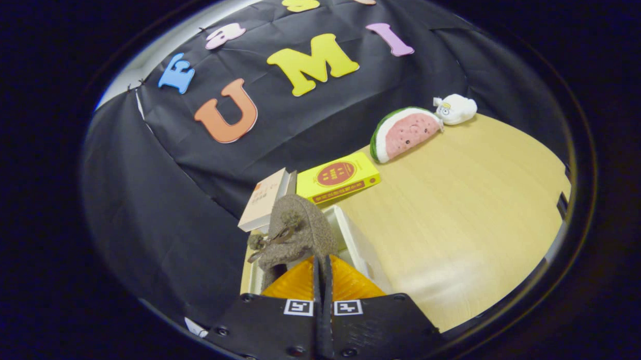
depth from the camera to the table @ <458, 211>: 266 millimeters
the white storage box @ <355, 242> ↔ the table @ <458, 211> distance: 264 millimeters
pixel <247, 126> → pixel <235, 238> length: 761 millimeters
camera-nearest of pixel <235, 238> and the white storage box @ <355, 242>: the white storage box @ <355, 242>
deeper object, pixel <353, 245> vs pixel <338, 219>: pixel <338, 219>
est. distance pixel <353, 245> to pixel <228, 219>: 976 millimeters
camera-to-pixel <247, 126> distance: 721 millimeters
